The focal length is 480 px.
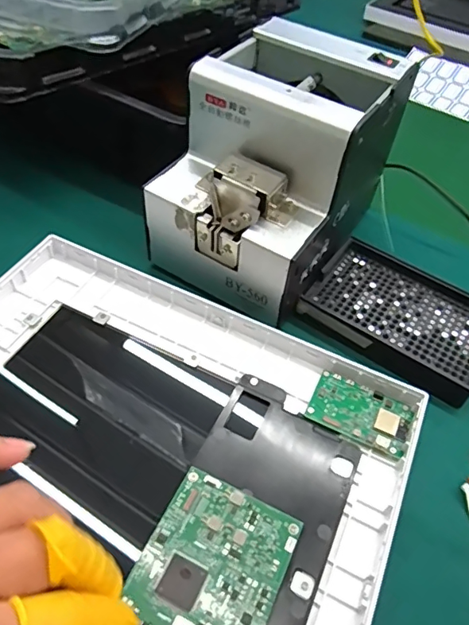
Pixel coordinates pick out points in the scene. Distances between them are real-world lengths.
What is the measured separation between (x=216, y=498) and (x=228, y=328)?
125mm

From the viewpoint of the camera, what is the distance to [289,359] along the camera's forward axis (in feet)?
1.116

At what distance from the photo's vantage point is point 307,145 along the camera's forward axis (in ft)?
1.053

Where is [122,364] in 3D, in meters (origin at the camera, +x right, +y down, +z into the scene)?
(-0.278, 0.129, 1.194)

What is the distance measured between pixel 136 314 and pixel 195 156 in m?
0.131

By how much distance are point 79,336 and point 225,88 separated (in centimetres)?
92.6

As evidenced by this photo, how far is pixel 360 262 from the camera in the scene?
408mm

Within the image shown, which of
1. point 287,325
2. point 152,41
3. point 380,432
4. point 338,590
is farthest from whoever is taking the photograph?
point 152,41

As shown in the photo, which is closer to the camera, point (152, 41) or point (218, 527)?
point (218, 527)

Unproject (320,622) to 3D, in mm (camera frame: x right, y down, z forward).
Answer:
(43, 154, 240)

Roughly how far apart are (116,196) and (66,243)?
18.8 cm

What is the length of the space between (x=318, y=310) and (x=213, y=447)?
0.137 meters

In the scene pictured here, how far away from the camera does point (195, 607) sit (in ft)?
0.768

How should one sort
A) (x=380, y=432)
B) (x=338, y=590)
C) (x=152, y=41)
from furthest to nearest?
(x=152, y=41) → (x=380, y=432) → (x=338, y=590)

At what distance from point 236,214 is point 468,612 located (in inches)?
10.55

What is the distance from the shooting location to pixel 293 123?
0.316m

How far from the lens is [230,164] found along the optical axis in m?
0.327

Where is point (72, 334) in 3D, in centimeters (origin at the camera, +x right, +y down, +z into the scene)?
(-38.2, 5.2, 114.0)

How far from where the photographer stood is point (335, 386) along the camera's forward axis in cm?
32.5

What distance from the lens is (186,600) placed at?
23.6 cm

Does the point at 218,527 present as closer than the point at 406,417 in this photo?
Yes

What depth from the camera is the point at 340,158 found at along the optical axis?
30.6 centimetres

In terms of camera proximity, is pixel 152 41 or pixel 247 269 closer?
pixel 247 269
